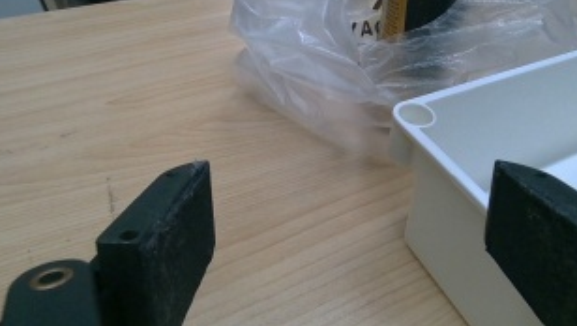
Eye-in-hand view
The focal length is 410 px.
Q: The surface at (411, 68) is further than the surface at (17, 310) by how much?
A: 14.0 centimetres
Q: Can you tell how far the surface at (289, 203) is from the camera?
A: 24.8 centimetres
Q: Tell me if the surface at (45, 222) is farther away than the surface at (532, 298). Return a boolean.
A: True
Q: Can you tell how far the surface at (458, 238) is from the camera?
A: 17.3 centimetres
Q: distance from camera to the surface at (148, 255)?
A: 6.7 centimetres
